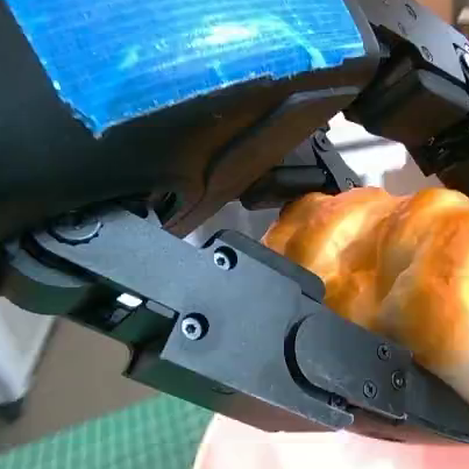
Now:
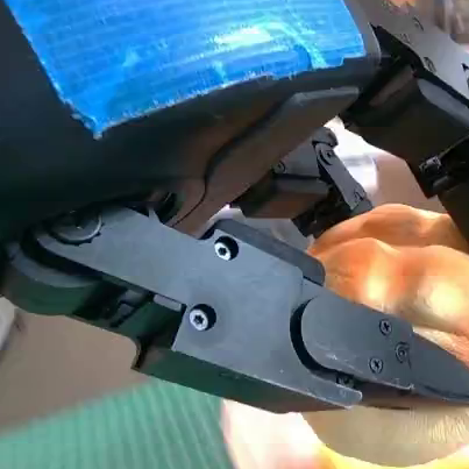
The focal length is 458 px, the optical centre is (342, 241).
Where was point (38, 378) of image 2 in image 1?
[85, 352]
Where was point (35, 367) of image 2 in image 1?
[82, 340]
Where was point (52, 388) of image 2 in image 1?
[97, 361]
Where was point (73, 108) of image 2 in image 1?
on the gripper
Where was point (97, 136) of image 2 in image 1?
on the gripper
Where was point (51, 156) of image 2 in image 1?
on the gripper
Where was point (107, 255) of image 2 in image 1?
on the gripper
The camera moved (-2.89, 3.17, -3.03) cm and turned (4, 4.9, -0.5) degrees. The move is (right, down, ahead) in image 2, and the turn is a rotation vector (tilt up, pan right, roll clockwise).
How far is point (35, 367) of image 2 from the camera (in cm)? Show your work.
Match in image 1: (82, 340)
Lens distortion: too large to triangulate
Depth by eye ~ 158.2 cm
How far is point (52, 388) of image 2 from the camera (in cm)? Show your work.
Match in image 1: (97, 361)
Lens distortion: small
Without the rotation = (97, 361) rotated by (-4, -4.9, 0.5) degrees = (37, 401)
Disparity in x = 37 - 52 = -15 px
Pixels from centre = 37 - 342 = -305 px
Depth = (focal length * move right - pixels from centre * move ahead) / disparity = (458 * (-2.89) - (-305) * (-3.03)) / (-15) = (-1323.62 - 924.15) / (-15) = -2247.77 / (-15) = 149.9 cm
